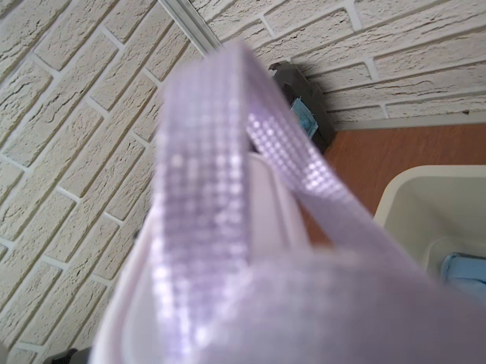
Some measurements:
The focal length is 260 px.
Input: Estimate how far from the lens the blue umbrella at pixel <478, 281> is. (Unit: centimetres) Leave out the unit.
Output: 26.4
Input: Left or right: which way must the jaws travel to line up with the blue umbrella at pixel <478, 281>?
Output: right
